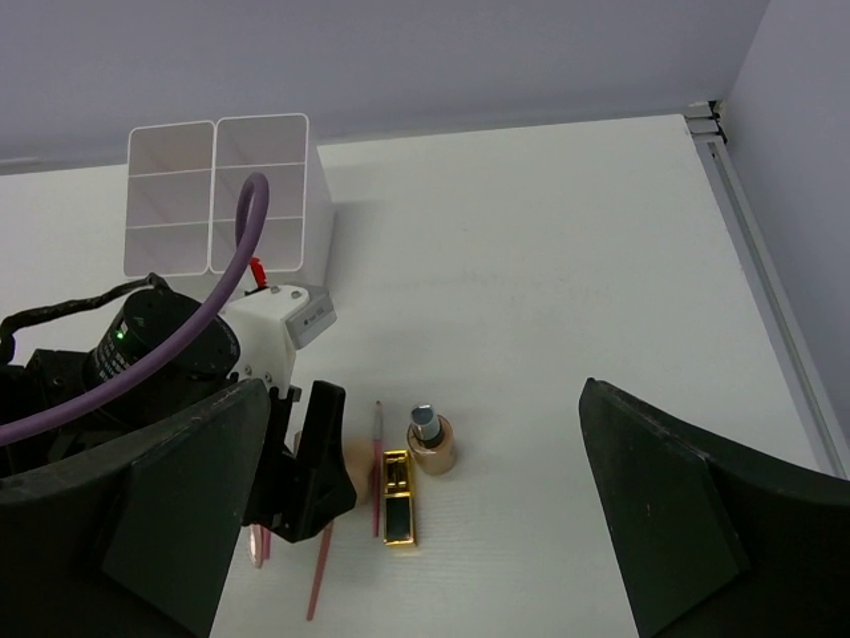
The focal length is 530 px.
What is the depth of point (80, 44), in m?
0.61
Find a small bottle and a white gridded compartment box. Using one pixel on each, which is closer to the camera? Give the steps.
Small bottle: at (429, 432), depth: about 38.2 cm
White gridded compartment box: at (202, 146), depth: about 55.0 cm
Comparison: 38.2 < 55.0
Answer: small bottle
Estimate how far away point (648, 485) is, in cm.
10.2
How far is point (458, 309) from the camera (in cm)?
52.9
